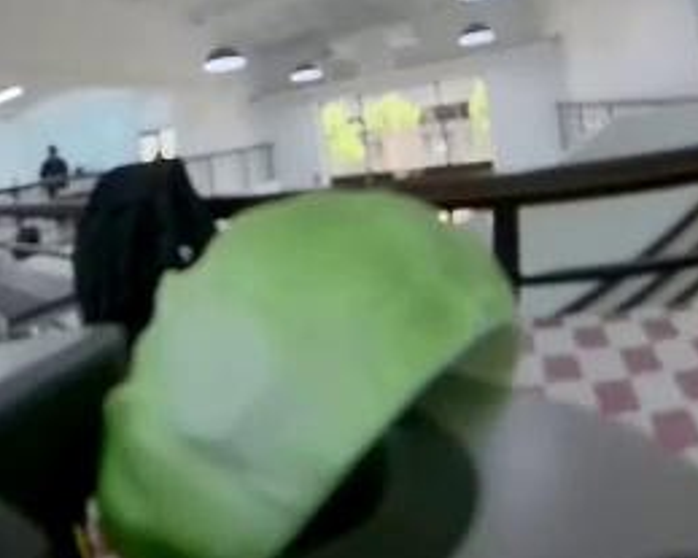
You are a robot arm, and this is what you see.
### Give the depth of the spot at column 119, row 279 relative to the camera.
88 centimetres

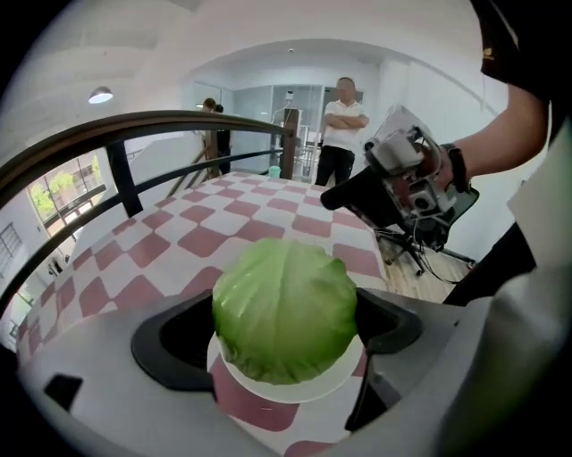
### Give the depth of the spot at column 177, row 270 relative to the camera.
16 centimetres

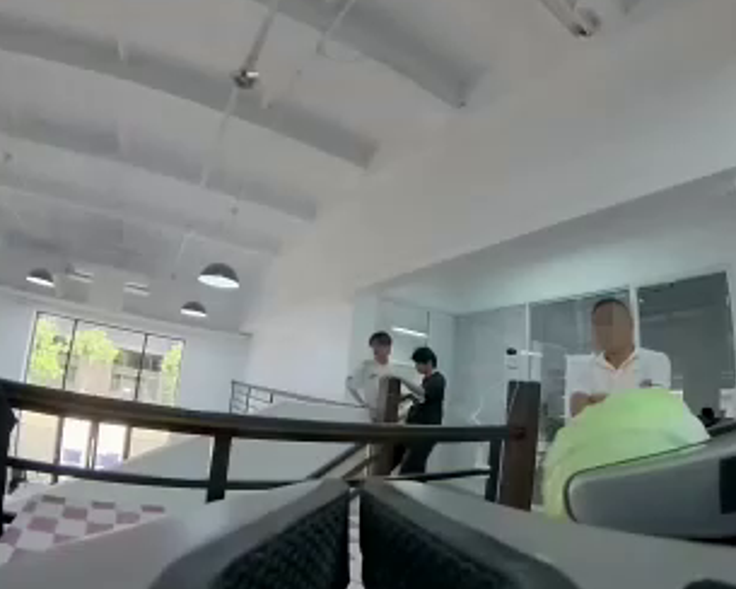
### Give the depth of the spot at column 534, row 455 relative to the camera.
180 centimetres

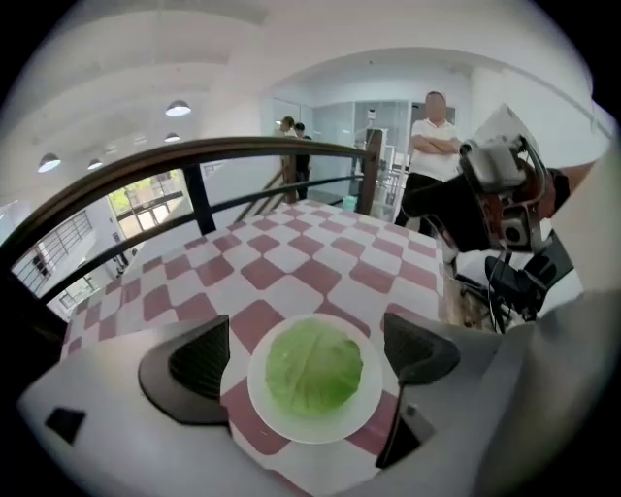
### Give the depth of the spot at column 366, row 225 relative to the camera.
45 centimetres

